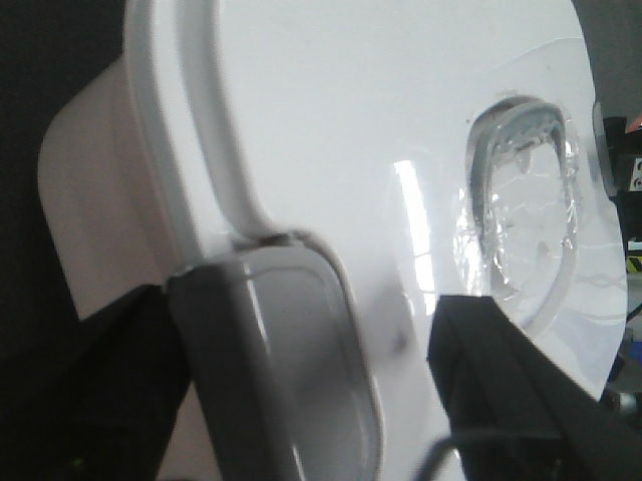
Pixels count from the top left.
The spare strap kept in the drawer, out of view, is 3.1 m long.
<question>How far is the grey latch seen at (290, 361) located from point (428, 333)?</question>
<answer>~2.3 inches</answer>
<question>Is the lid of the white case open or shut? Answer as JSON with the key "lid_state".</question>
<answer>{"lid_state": "shut"}</answer>
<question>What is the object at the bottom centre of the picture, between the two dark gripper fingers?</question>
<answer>It is a grey latch on the white case.</answer>
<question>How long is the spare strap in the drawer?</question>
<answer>The spare strap is 3.1 m long.</answer>
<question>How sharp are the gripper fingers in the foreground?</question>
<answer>The gripper fingers are dark and blurry, well out of focus.</answer>
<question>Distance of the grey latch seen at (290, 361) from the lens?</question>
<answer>~3.8 inches</answer>
